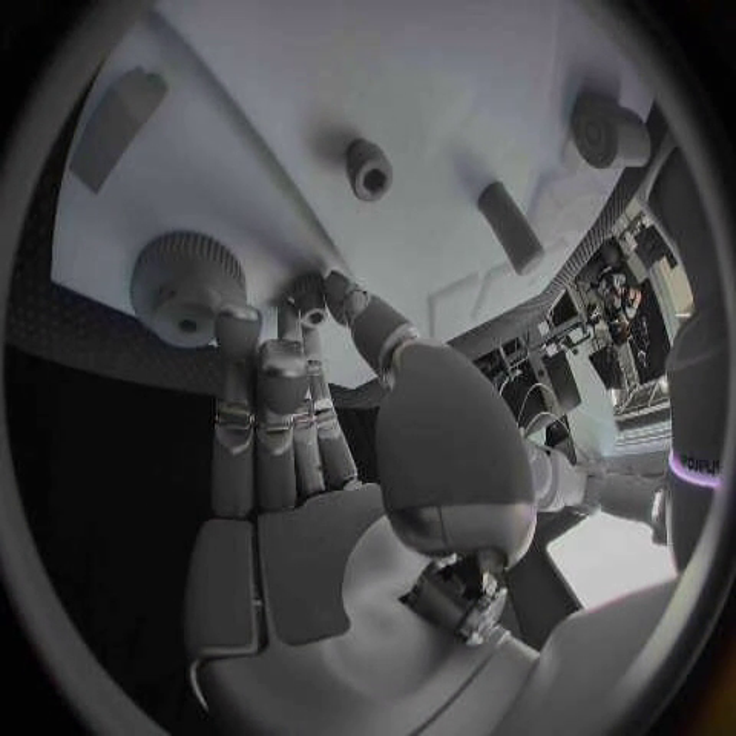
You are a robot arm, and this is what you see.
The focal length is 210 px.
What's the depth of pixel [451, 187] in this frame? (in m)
approx. 0.073 m
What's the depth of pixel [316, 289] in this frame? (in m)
approx. 0.109 m
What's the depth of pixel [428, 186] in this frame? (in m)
approx. 0.071 m
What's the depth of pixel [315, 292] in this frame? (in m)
approx. 0.108 m
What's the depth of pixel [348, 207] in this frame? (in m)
approx. 0.072 m
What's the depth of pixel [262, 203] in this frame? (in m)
approx. 0.069 m
